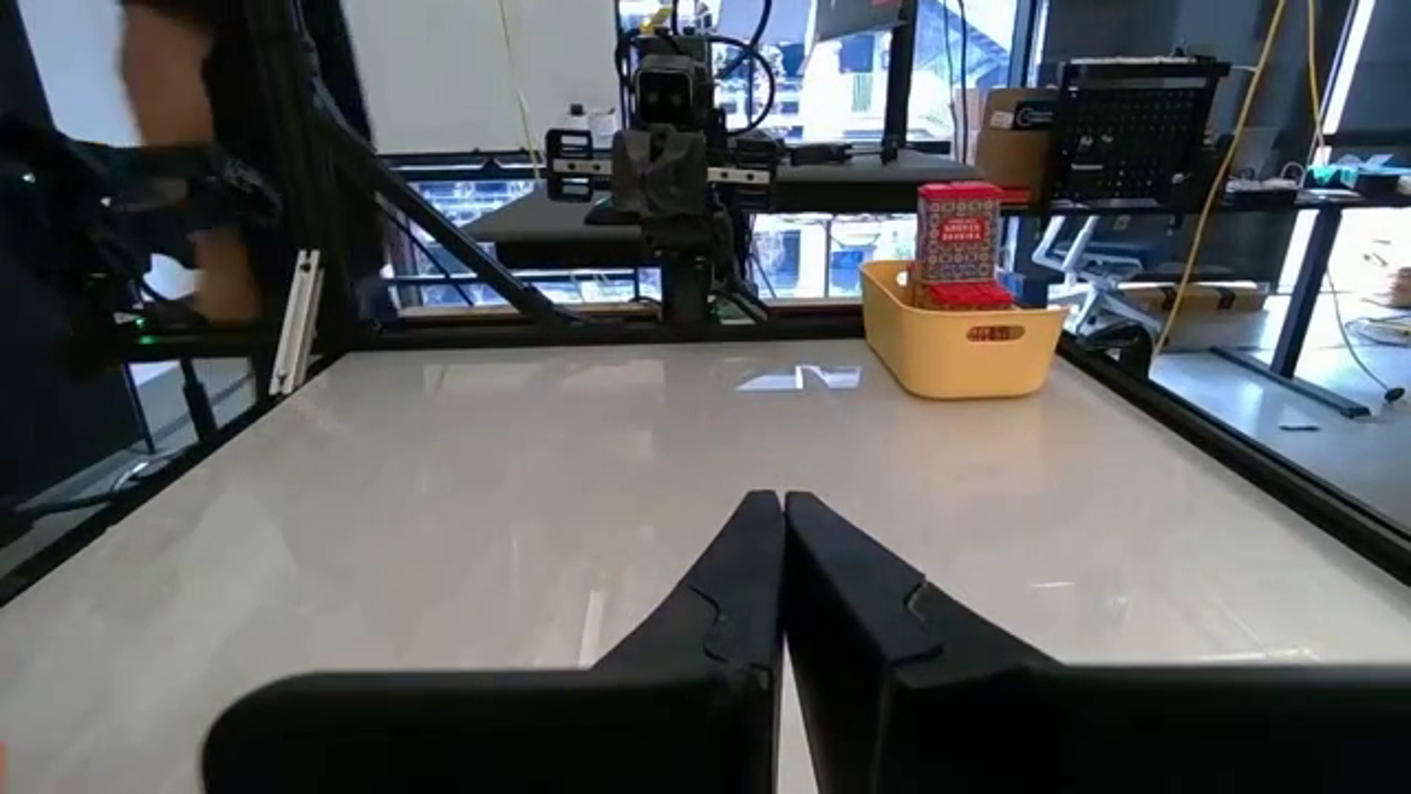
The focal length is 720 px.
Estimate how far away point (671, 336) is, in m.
0.746
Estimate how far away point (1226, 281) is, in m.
2.894
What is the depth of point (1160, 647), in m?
0.325
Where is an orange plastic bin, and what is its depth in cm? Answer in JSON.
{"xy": [957, 353], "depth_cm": 56.3}
